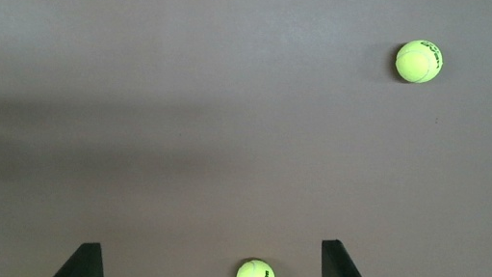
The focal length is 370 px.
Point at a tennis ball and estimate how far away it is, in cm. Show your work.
Position in the image: (420, 58)
Endpoints: (419, 41), (419, 82)
Size in pixels = 82 - 41 = 41 px
True size ≈ 6.3 cm
Distance from the camera = focal length · true size / size in pixels = 370 · 6.3 / 41 = 56.9 cm
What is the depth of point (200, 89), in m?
0.619
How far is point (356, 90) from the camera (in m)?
0.618
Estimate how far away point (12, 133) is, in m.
0.631
